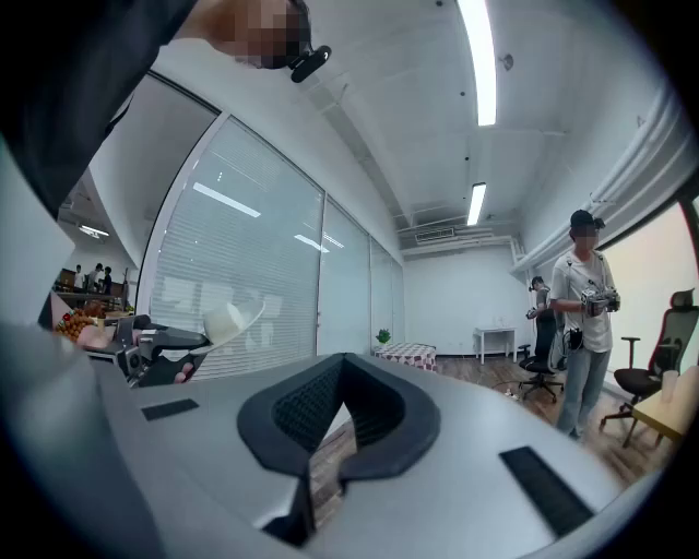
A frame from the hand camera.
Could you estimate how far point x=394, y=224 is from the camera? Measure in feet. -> 12.9 feet.
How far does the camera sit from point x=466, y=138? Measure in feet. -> 5.1 feet.
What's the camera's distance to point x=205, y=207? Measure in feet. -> 2.2 feet.
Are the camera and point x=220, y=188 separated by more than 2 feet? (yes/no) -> Yes.
